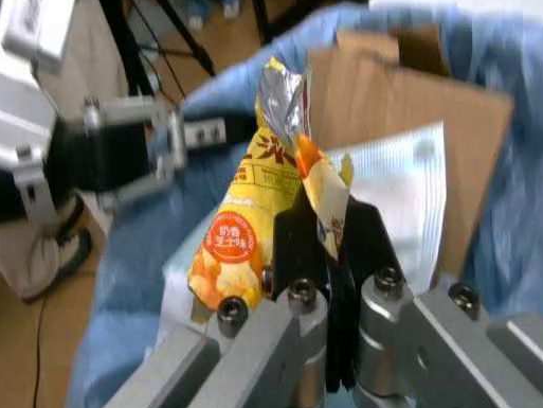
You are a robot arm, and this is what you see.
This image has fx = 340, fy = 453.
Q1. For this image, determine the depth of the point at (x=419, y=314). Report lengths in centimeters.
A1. Depth: 7.5 centimeters.

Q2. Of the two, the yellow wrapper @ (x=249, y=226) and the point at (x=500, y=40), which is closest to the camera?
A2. It looks like the yellow wrapper @ (x=249, y=226) is nearer.

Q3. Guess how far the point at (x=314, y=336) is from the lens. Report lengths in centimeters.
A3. Roughly 8.5 centimeters from the viewpoint.

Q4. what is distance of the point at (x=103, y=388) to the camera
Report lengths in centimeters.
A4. That's 18.8 centimeters.

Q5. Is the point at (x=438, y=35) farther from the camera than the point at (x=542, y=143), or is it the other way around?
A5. The point at (x=438, y=35) is further away.

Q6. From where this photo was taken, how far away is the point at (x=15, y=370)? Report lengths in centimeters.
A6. 115.0 centimeters from the camera.

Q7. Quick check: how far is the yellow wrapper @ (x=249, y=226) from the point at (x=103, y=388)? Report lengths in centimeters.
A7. roughly 12.5 centimeters

